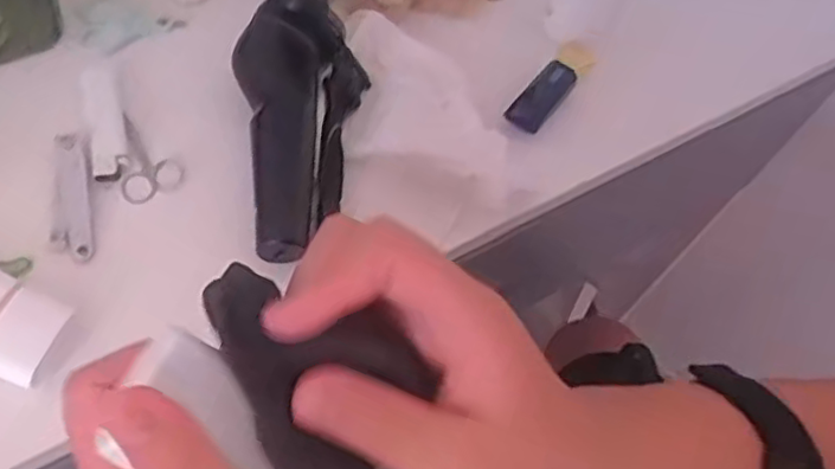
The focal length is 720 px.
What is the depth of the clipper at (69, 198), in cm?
39.0
